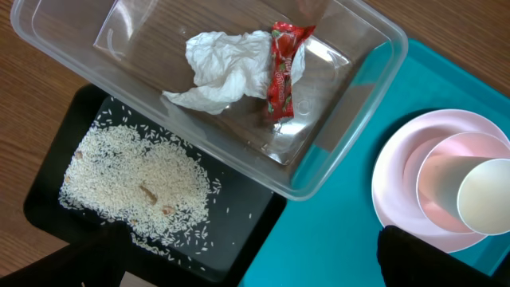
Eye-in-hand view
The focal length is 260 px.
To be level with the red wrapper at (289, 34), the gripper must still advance 25.4 cm.
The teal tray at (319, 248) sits 35.3 cm from the camera.
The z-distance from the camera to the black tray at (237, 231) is 34.8 cm.
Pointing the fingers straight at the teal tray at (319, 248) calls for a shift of 8.7 cm to the right and 21.1 cm down.
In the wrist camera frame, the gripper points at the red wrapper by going up.
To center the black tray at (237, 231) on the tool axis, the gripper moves 2.5 cm to the left and 18.6 cm down.
